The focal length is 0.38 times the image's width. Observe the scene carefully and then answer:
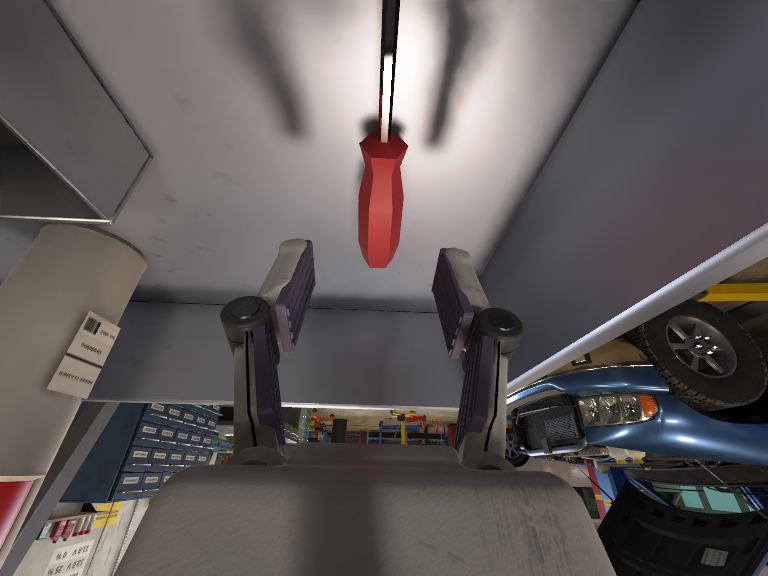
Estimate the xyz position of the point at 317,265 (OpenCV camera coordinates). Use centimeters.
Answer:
(-5.6, -1.9, 26.1)

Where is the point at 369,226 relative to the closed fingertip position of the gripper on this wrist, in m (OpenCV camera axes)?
(-0.005, -0.033, 0.048)

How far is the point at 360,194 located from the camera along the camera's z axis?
0.578 ft

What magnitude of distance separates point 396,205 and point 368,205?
1.6 centimetres

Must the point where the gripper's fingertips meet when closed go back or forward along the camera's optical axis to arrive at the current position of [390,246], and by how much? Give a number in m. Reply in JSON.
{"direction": "forward", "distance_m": 0.064}

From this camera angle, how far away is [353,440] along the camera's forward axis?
11077mm

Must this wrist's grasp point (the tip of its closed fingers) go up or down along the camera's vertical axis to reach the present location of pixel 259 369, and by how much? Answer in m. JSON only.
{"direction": "down", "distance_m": 0.024}

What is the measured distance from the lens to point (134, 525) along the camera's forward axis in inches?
187.39

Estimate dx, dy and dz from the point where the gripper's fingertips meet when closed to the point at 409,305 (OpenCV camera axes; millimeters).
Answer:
(30, 21, 184)

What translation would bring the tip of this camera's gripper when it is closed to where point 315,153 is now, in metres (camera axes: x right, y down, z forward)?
(-0.033, -0.070, 0.032)

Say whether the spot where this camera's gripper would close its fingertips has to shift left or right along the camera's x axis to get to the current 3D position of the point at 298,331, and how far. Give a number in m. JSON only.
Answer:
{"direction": "left", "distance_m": 0.029}

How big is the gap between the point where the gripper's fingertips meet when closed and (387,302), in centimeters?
18.0

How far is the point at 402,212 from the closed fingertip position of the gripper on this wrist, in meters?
0.085

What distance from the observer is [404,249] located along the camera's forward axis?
0.787 feet

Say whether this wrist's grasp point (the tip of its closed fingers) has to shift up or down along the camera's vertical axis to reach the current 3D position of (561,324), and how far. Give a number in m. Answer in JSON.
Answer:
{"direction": "down", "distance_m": 0.020}

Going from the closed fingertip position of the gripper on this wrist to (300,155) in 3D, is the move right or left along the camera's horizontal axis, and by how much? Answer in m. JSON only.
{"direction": "left", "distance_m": 0.041}

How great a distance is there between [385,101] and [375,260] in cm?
10.1

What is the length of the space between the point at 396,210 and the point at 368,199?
1.8 centimetres

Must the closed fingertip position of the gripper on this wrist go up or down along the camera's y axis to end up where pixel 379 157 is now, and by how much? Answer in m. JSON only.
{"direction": "up", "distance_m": 0.058}

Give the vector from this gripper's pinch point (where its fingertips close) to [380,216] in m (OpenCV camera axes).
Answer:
(0.002, -0.038, 0.041)
